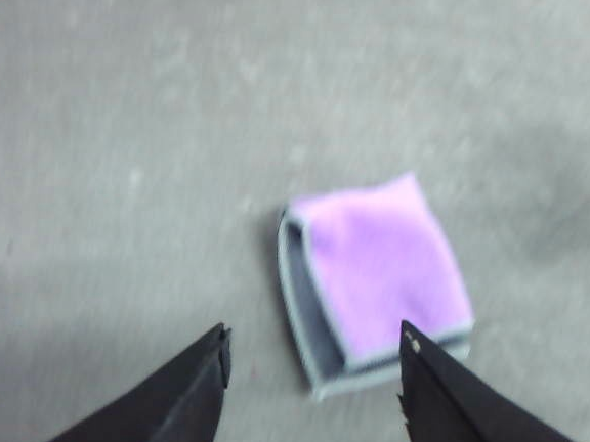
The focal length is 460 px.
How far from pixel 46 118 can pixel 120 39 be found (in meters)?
0.101

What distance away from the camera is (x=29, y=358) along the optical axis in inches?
10.11

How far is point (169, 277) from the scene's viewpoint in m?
0.300

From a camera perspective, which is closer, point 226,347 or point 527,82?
point 226,347

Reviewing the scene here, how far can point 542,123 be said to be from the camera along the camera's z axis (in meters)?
0.500

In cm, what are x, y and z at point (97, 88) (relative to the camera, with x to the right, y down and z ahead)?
(-14.9, -10.0, 36.1)

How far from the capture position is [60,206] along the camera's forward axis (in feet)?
1.002

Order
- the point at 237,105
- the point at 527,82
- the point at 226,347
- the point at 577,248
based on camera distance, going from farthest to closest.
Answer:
the point at 527,82 → the point at 577,248 → the point at 237,105 → the point at 226,347

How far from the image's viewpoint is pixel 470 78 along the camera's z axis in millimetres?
504

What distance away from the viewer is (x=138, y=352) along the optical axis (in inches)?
10.74

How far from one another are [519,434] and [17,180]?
32.0cm

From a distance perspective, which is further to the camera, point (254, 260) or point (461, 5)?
point (461, 5)

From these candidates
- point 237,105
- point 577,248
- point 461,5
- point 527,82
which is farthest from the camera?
point 461,5

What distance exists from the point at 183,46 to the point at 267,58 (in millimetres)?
74

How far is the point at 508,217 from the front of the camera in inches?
16.18

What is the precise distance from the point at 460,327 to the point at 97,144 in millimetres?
291

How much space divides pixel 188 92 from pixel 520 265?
1.017ft

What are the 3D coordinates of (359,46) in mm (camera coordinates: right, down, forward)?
(66, -179, 477)

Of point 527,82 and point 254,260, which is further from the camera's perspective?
point 527,82

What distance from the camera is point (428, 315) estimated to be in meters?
0.331

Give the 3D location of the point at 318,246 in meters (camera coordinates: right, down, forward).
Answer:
(0.016, 0.018, 0.325)

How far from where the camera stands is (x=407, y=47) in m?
0.500

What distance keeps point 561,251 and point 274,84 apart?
0.973 ft
